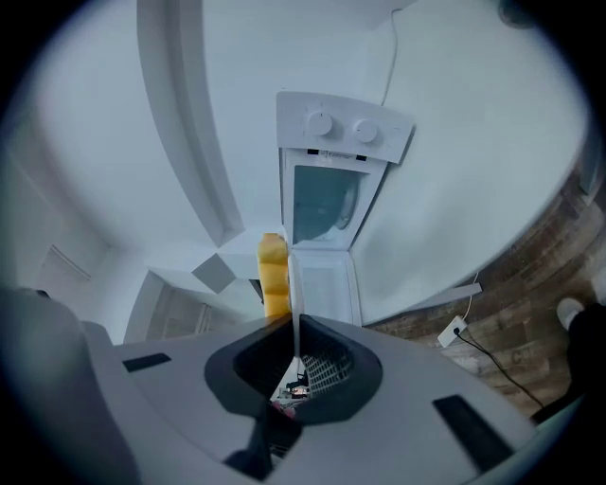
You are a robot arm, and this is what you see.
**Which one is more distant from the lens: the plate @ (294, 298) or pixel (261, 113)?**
Pixel (261, 113)

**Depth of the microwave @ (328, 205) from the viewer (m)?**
Approximately 0.637 metres

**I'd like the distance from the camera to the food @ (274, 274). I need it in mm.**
Approximately 101 millimetres

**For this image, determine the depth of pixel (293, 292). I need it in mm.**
Approximately 100 millimetres

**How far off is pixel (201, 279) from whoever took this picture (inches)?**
Approximately 32.8 inches

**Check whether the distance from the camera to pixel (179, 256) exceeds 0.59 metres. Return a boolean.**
True

